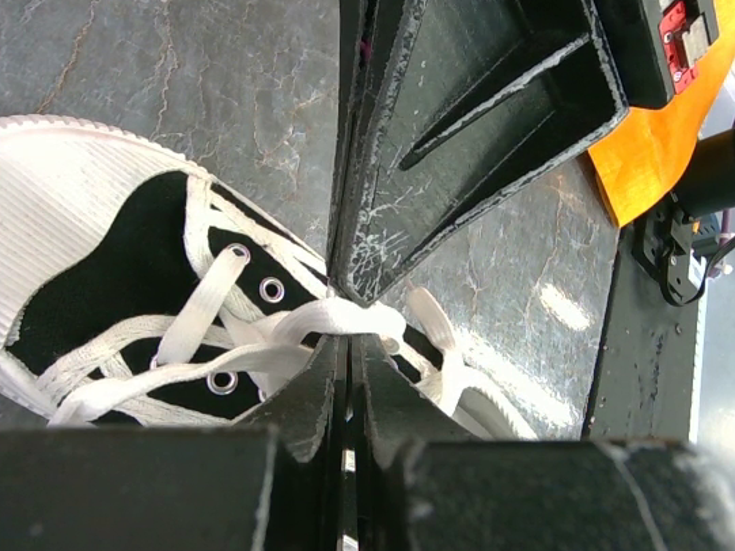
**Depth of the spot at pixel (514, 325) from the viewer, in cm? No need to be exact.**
The camera is 32cm from the spot at pixel (514, 325).

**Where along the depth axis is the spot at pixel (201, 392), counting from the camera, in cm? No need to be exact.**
The spot at pixel (201, 392) sits about 15cm away.

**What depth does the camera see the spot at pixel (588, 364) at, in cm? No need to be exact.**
The camera is 35cm from the spot at pixel (588, 364).

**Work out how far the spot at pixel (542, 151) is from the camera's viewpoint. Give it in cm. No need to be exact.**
That's 13cm.

